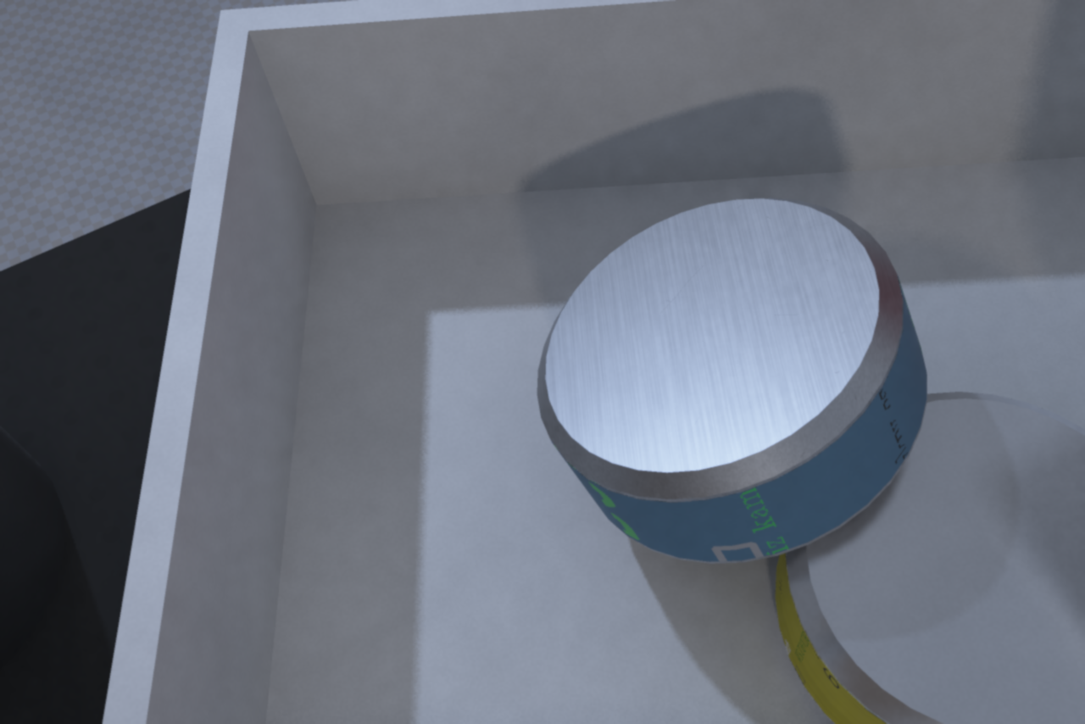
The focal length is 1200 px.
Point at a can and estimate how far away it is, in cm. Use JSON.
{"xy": [736, 380], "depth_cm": 25.2}
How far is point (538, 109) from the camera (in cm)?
33.1
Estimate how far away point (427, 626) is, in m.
0.297
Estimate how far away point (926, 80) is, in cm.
32.4
